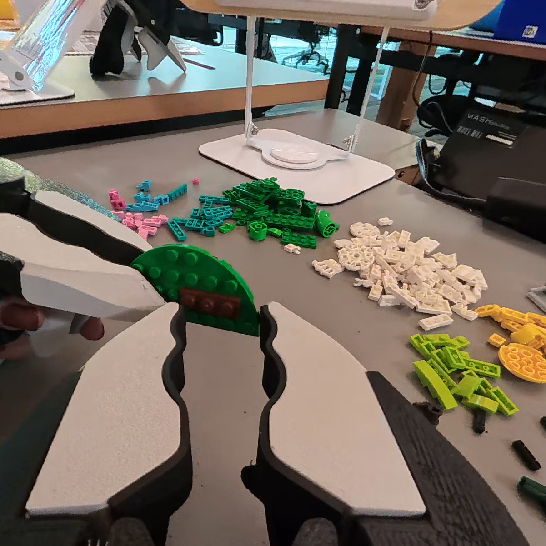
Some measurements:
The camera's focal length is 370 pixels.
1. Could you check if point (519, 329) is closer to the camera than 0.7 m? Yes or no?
Yes
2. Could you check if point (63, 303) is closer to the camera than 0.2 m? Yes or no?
Yes
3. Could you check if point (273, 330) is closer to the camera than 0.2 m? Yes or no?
Yes
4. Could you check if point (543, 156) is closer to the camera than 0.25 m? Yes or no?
No
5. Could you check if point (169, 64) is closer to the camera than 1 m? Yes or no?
Yes
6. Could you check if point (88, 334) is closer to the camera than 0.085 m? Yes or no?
No
